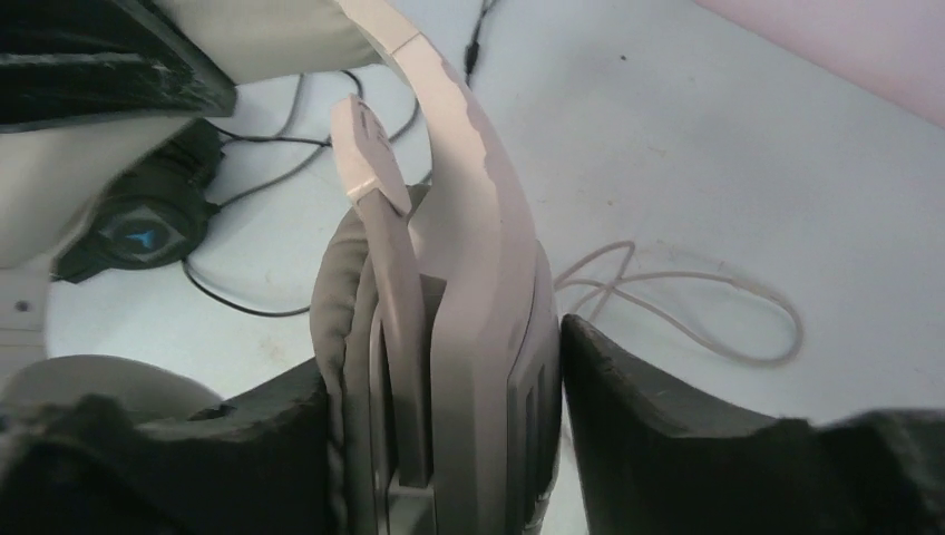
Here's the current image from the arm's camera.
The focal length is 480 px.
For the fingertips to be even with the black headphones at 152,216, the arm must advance 0.18 m.
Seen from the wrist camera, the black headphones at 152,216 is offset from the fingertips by 0.25 m left.
